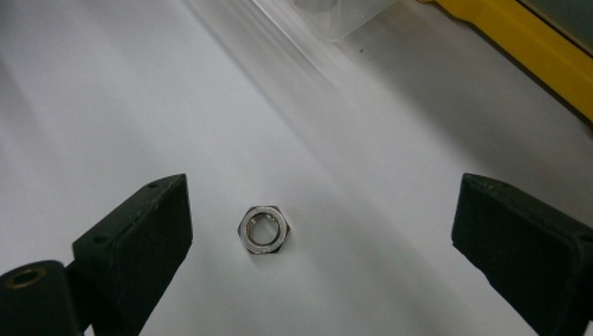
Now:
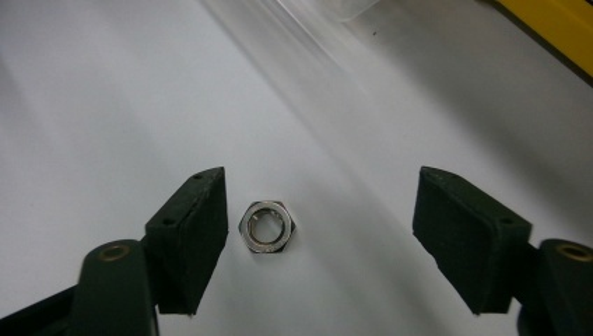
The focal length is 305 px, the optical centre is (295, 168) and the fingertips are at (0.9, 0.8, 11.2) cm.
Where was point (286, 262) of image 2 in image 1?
[282, 262]
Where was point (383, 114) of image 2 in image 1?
[371, 126]
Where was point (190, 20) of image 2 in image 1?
[190, 36]
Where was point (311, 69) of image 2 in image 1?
[303, 84]
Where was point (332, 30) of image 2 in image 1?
[322, 48]
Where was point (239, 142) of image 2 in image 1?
[237, 151]
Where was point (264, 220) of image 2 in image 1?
[261, 223]
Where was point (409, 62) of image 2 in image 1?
[393, 77]
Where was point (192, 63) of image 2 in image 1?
[190, 77]
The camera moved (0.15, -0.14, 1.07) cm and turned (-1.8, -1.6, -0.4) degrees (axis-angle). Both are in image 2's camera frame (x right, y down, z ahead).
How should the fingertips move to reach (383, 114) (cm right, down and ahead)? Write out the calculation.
In image 1: (371, 126)
Lens distortion: small
Without the rotation = (371, 126) rotated by (1.8, 1.6, 0.4) degrees = (381, 116)
Shift in x = 381 − 383 = -2 px, too small to triangulate
Depth by eye ≈ 14.7 cm
Right of the camera = (x − centre x) × depth ÷ focal length = (383 − 295) × 14.7 ÷ 305 = 4.2 cm
Down from the camera = (y − centre y) × depth ÷ focal length = (114 − 168) × 14.7 ÷ 305 = -2.6 cm
From the fingertips = (right, down, depth) − fingertips = (4.2, -2.6, 14.7) − (0.9, 0.8, 11.2) = (3.3, -3.4, 3.5) cm
Between the fingers? no
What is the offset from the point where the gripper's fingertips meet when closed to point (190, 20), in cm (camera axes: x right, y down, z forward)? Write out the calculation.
In image 1: (190, 36)
Lens distortion: small
Without the rotation = (190, 36) rotated by (1.8, 1.6, 0.4) degrees = (199, 25)
Shift in x = 199 − 190 = 9 px, too small to triangulate
Depth by eye ≈ 16.9 cm
Right of the camera = (x − centre x) × depth ÷ focal length = (190 − 295) × 16.9 ÷ 305 = -5.8 cm
Down from the camera = (y − centre y) × depth ÷ focal length = (20 − 168) × 16.9 ÷ 305 = -8.2 cm
From the fingertips = (right, down, depth) − fingertips = (-5.8, -8.2, 16.9) − (0.9, 0.8, 11.2) = (-6.7, -9.0, 5.7) cm
Between the fingers? no
